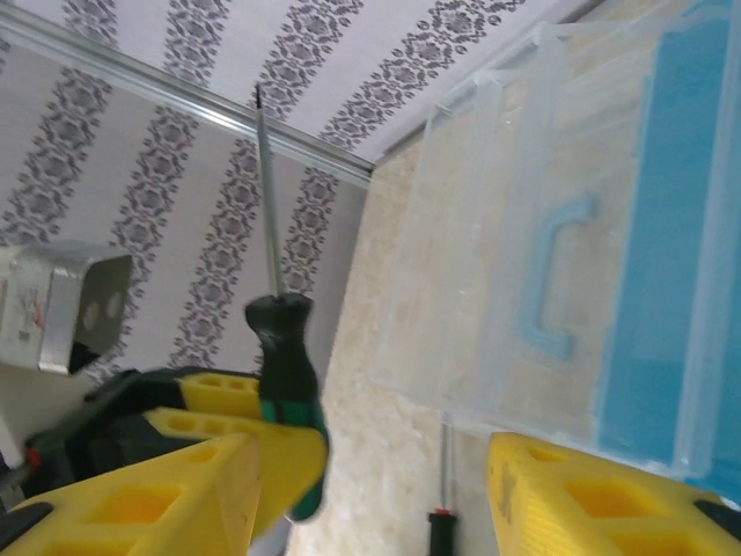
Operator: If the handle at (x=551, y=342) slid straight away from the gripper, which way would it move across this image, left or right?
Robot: right
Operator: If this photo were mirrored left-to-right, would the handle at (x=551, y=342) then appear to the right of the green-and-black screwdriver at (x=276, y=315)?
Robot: no
